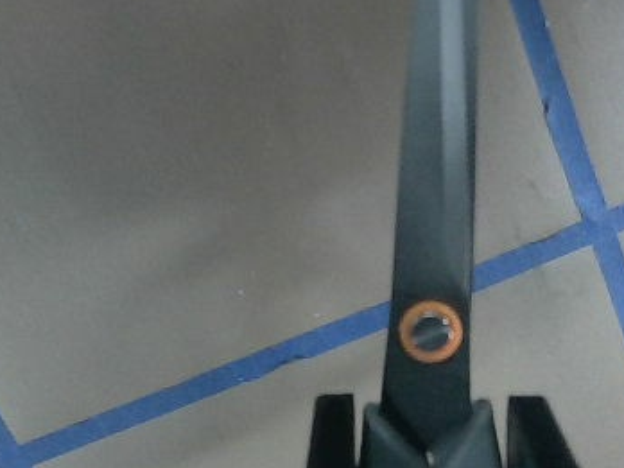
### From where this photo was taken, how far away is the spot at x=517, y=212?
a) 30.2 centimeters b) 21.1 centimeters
a) 30.2 centimeters

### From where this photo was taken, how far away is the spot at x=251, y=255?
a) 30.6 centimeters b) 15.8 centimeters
a) 30.6 centimeters

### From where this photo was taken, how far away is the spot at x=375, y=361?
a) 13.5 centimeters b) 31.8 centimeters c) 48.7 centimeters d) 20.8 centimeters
b) 31.8 centimeters

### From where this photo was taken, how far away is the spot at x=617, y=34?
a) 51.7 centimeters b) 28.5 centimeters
b) 28.5 centimeters

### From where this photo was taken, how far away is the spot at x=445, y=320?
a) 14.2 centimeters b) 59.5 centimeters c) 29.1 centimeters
a) 14.2 centimeters

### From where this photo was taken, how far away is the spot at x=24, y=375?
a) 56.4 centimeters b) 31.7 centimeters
b) 31.7 centimeters

